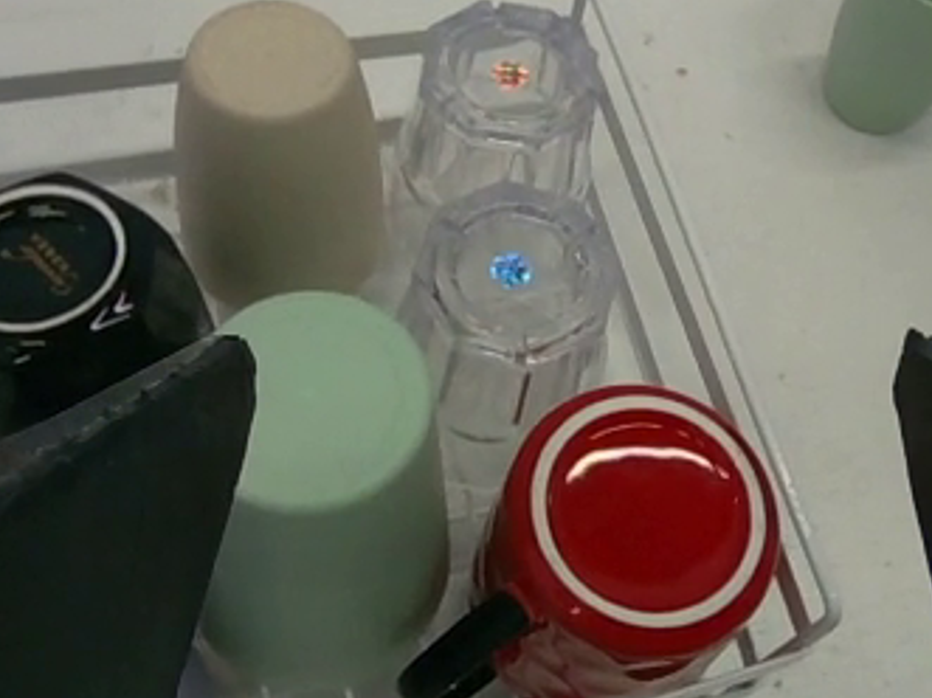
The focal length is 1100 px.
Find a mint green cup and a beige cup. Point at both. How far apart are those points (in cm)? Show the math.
Mint green cup: at (328, 479), depth ~ 25.5 cm
Beige cup: at (280, 144), depth ~ 34.3 cm
Offset in the image plane ~ 9.3 cm
Depth offset = 34.3 - 25.5 = 8.8 cm
Distance = sqrt(offset in the image plane**2 + depth offset**2) = sqrt(9.3**2 + 8.8**2) = 12.8 cm
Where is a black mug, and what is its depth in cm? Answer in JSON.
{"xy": [38, 288], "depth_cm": 28.5}
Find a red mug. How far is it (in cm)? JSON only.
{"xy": [623, 538], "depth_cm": 30.8}
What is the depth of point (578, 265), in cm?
35.6
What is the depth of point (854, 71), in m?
0.562
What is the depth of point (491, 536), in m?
0.326
